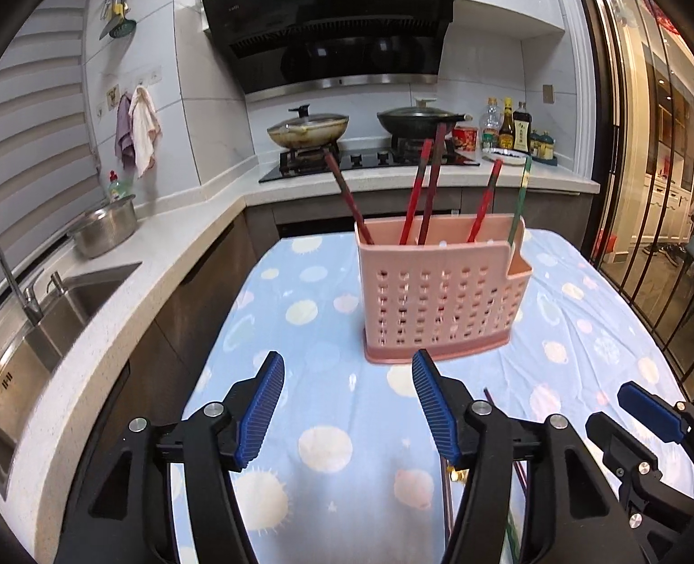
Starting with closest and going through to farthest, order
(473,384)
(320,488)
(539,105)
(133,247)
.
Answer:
(320,488) < (473,384) < (133,247) < (539,105)

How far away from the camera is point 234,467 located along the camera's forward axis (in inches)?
2.37

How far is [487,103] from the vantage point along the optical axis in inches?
40.32

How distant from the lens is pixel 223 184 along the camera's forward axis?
89.7cm

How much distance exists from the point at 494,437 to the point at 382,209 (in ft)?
2.669

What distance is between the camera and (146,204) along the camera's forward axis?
2.561ft

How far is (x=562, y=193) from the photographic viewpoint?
0.751 meters

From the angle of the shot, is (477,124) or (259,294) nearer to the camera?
(259,294)

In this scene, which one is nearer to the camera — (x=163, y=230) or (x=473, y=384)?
(x=473, y=384)

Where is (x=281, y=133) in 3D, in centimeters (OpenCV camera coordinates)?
(-23.5, -53.1, 87.2)

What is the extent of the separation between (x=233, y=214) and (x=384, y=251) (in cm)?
62.7

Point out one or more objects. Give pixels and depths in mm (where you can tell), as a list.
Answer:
- steel pot (105, 226)
- counter (135, 278): 420 mm
- sink (49, 314)

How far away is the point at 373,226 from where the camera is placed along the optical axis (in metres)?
0.274

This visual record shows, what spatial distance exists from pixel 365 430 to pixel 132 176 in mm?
1038

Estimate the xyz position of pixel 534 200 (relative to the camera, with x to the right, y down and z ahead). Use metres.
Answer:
(0.658, -0.285, 0.782)

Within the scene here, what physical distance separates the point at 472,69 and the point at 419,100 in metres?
0.545

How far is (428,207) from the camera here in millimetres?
245

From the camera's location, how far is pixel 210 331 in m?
0.587
